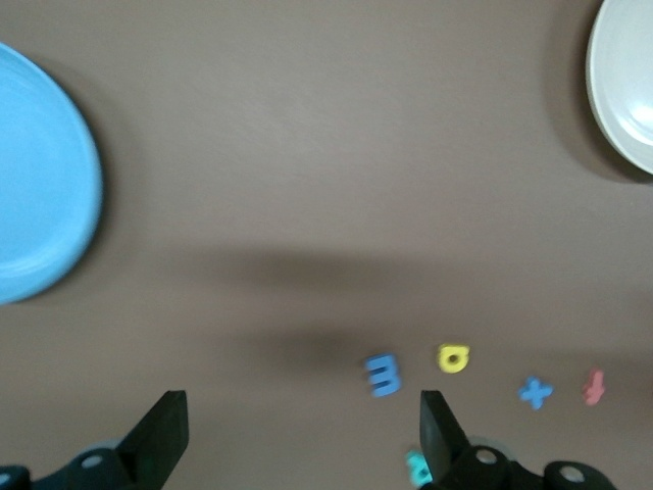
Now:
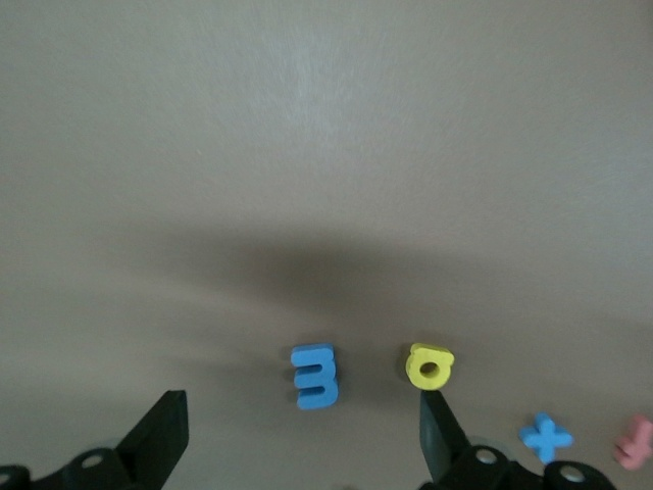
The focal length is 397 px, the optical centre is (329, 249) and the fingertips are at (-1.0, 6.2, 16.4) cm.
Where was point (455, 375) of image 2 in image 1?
[471, 359]
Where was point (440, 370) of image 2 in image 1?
[460, 358]
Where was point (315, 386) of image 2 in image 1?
[383, 381]
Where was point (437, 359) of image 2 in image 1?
[458, 352]
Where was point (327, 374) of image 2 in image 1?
[391, 371]
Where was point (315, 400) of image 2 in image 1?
[385, 389]
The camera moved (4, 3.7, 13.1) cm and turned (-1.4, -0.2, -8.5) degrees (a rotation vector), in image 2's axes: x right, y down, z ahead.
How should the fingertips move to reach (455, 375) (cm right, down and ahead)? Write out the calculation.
Same point in image 1: (471, 359)
Lens distortion: small
With the camera's turn undone = (471, 359) rotated by (1.4, 0.2, 8.5) degrees = (455, 368)
Disparity in y = 368 - 375 = -7 px, too small to triangulate
Depth ≈ 23.5 cm
Right of the camera = (x - centre x) · depth / focal length = (455 - 329) · 23.5 / 397 = 7.5 cm
Down from the camera = (y - centre y) · depth / focal length = (375 - 249) · 23.5 / 397 = 7.5 cm
From the fingertips = (right, down, depth) - fingertips = (7.5, 7.5, 23.5) - (-1.0, 6.2, 16.4) = (8.5, 1.3, 7.1) cm
Is that point where the fingertips would close? no
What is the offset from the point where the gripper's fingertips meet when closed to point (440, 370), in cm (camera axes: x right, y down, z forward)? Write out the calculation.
Same point in image 1: (460, 358)
Lens distortion: small
With the camera's turn undone = (460, 358) rotated by (1.4, 0.2, 8.5) degrees = (444, 366)
Disparity in x = 444 - 440 = 4 px, too small to triangulate
Depth ≈ 22.7 cm
Right of the camera = (x - centre x) · depth / focal length = (440 - 329) · 22.7 / 397 = 6.3 cm
Down from the camera = (y - centre y) · depth / focal length = (370 - 249) · 22.7 / 397 = 6.9 cm
From the fingertips = (right, down, depth) - fingertips = (6.3, 6.9, 22.7) - (-1.0, 6.2, 16.4) = (7.3, 0.7, 6.3) cm
Is that point where the fingertips would close? no
